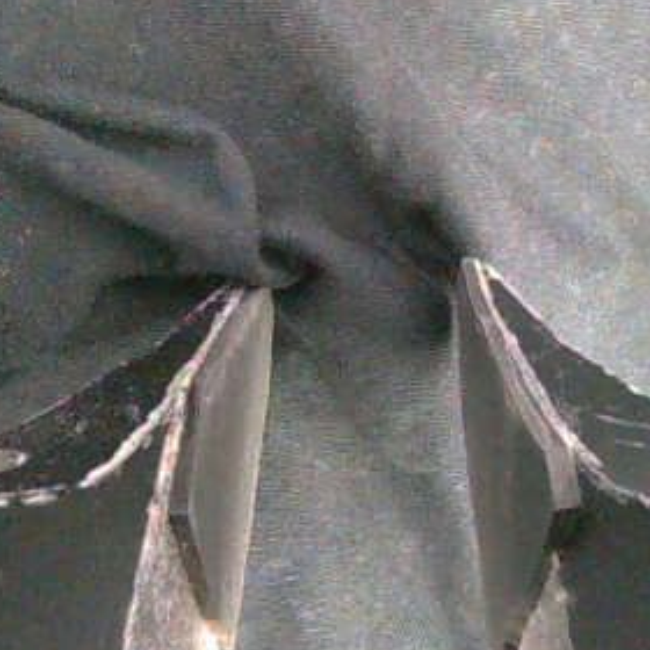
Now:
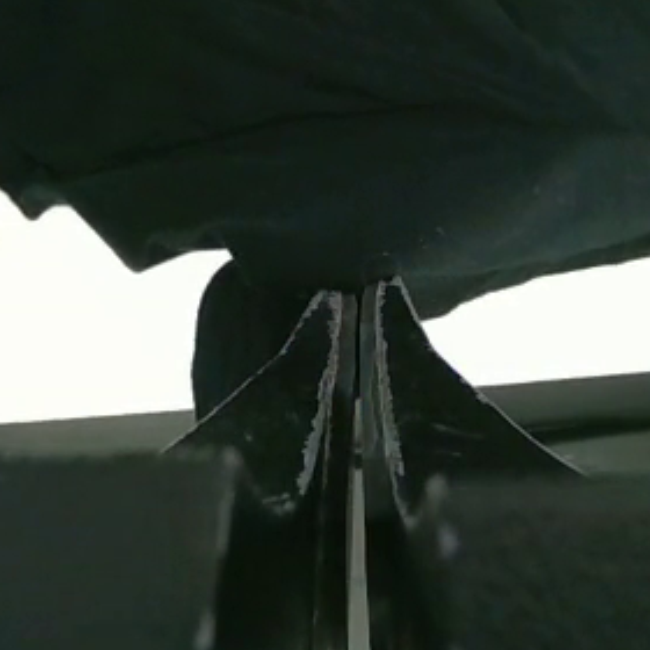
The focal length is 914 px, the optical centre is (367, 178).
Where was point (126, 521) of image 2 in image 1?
on the gripper
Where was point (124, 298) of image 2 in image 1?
out of view
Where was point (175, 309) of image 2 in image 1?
out of view
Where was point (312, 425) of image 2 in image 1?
on the gripper
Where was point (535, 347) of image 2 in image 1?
out of view
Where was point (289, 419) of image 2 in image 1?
on the gripper
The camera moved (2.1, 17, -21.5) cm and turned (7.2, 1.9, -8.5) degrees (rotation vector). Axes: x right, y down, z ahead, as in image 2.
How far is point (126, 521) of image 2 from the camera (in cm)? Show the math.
In image 1: it moves with the camera, so can't triangulate
Estimated depth ≈ 3.3 cm
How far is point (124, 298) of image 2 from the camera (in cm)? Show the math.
In image 1: out of view, so can't triangulate
Estimated depth ≈ 36.9 cm
